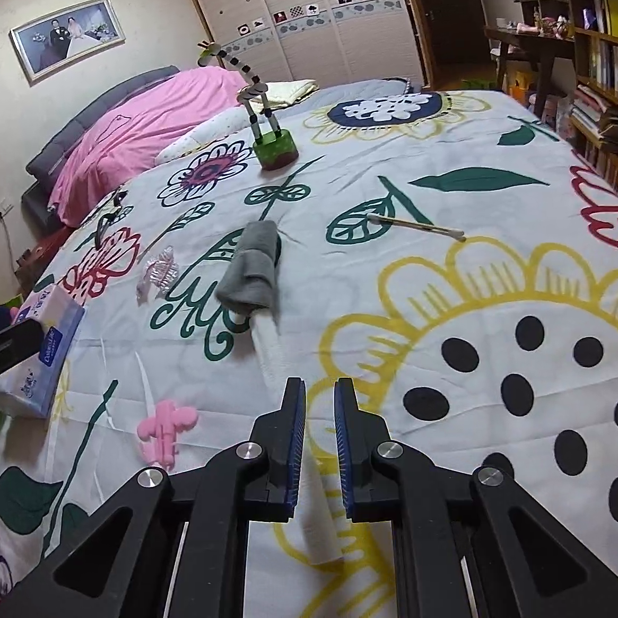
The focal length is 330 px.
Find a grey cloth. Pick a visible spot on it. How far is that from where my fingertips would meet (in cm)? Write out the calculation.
Where the fingertips would meet: at (324, 392), depth ≈ 12.9 cm
Grey cloth: at (254, 268), depth ≈ 19.5 cm
Ahead = object depth - fingertip depth = 19.5 - 12.9 = 6.6 cm
Right of the fingertips ≈ -4.2 cm
Down from the fingertips ≈ -5.7 cm
Distance = √(ahead² + right² + down²) = √(6.6² + (-4.2)² + (-5.7)²) = 9.7 cm
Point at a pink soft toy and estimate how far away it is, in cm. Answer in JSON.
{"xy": [166, 430], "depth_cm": 16.1}
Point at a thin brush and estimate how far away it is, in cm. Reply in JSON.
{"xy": [416, 226], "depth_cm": 21.0}
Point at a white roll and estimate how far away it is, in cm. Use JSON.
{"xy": [315, 502], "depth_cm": 11.9}
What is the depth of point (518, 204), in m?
0.196
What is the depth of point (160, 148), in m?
1.387
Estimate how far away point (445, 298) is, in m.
0.168
